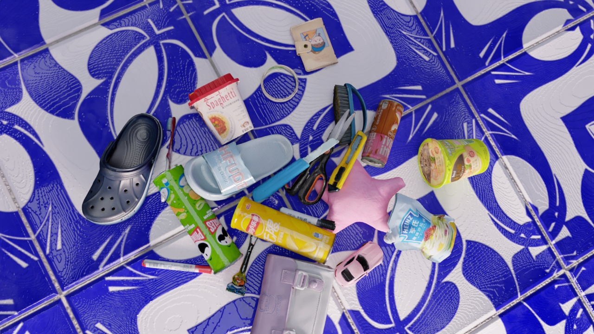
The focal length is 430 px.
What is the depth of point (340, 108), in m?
0.929
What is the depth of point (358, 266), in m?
0.910
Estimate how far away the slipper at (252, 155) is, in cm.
89.0
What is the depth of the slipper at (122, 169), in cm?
87.6
